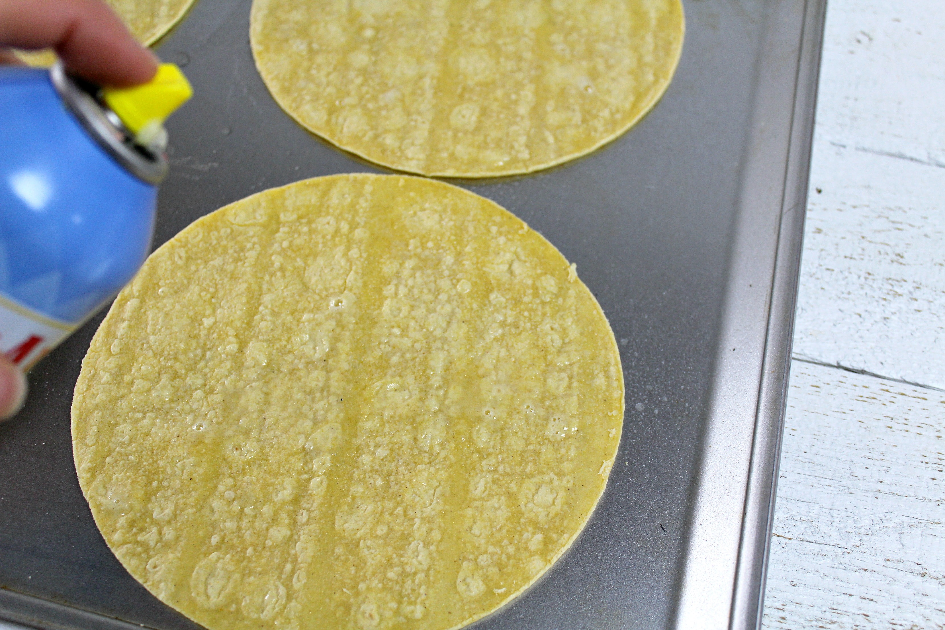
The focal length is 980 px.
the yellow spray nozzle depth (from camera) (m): 0.203
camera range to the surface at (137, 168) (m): 0.207
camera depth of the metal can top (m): 0.202
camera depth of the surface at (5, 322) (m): 0.204
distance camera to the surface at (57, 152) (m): 0.198
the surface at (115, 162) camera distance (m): 0.205
